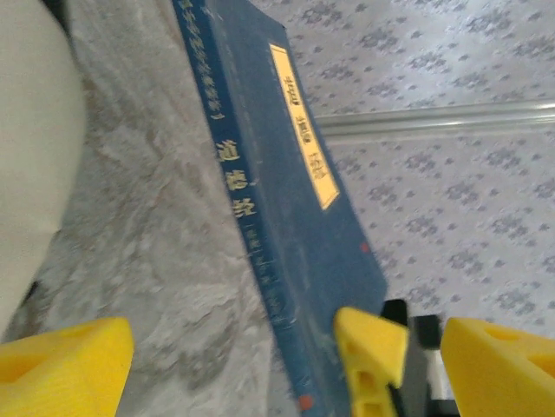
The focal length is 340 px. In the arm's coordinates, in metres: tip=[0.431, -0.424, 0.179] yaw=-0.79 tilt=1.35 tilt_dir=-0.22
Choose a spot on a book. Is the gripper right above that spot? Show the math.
Book: at (286, 217)
Where the gripper would land: left of the image
Gap right in the image: about 0.042 m
Gap up in the image: about 0.036 m
Image right, in the arm's axes = (cos(yaw), sin(yaw)) = (cos(-0.79), sin(-0.79)) = (0.704, -0.710)
Image up, in the arm's axes = (-sin(yaw), cos(yaw)) = (0.710, 0.704)
Move = gap right * image right + gap up * image up = 0.042 * (0.704, -0.710) + 0.036 * (0.710, 0.704) = (0.055, -0.004) m
Target = tip + move = (0.431, -0.424) + (0.055, -0.004) = (0.486, -0.428) m
Length of the move = sqrt(0.055^2 + (-0.004)^2) = 0.055 m
Lined up (within 0.02 m)? 0.055 >= 0.02, so no
